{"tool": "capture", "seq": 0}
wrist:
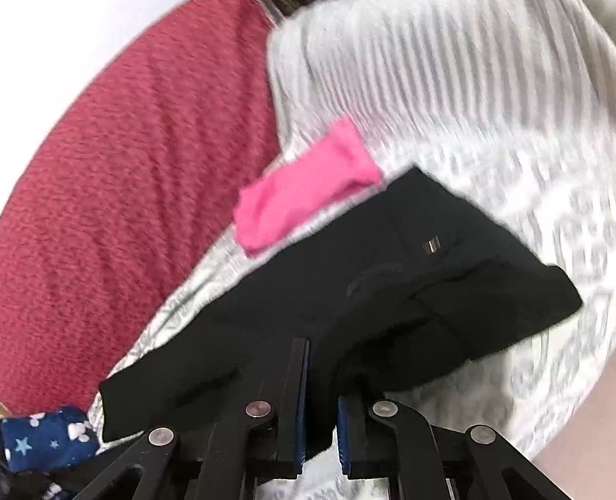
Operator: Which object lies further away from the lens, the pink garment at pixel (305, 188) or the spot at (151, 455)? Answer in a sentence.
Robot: The pink garment at pixel (305, 188) sits farther back.
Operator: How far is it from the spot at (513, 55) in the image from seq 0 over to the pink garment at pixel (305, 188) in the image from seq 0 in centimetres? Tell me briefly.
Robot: About 37.9 centimetres.
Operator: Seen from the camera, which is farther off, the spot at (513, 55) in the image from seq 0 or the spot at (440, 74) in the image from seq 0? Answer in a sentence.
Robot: The spot at (440, 74) in the image from seq 0, it's more distant.
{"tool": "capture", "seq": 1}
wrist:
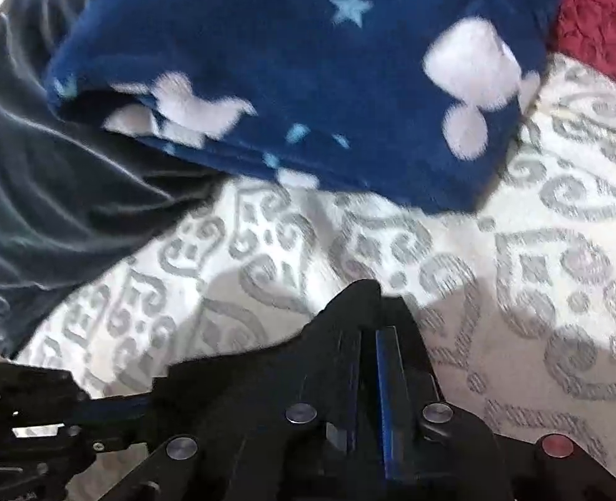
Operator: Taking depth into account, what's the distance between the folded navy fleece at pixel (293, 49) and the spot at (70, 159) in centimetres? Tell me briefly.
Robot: ~19.8 centimetres
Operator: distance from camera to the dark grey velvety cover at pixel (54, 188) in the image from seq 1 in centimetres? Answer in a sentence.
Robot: The camera is 27.7 centimetres from the dark grey velvety cover at pixel (54, 188) in the image from seq 1.
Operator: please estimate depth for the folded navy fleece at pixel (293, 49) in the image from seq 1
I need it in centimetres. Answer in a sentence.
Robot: I'd say 21.2 centimetres.
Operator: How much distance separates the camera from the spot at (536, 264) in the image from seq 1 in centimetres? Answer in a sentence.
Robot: It's roughly 15.8 centimetres from the lens.
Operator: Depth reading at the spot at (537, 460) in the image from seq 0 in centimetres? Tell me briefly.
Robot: Estimated at 12.9 centimetres.
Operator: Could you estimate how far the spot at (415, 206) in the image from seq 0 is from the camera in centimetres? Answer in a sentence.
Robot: The spot at (415, 206) in the image from seq 0 sits about 33.1 centimetres away.
